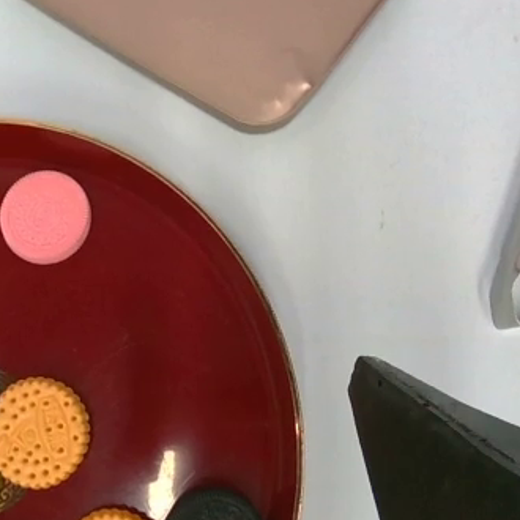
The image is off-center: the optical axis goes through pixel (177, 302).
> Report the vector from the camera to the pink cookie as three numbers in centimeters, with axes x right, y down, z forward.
(-6.3, -4.4, 29.5)
